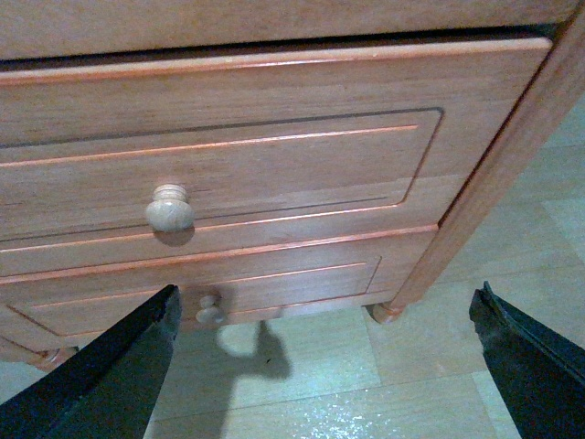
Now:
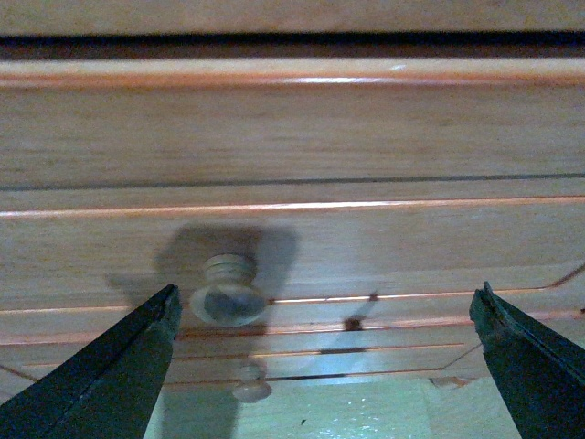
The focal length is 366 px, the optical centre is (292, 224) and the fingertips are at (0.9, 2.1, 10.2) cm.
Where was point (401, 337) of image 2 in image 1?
[313, 257]
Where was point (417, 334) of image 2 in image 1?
[324, 253]
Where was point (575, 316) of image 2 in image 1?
[434, 229]
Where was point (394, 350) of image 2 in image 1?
[314, 272]
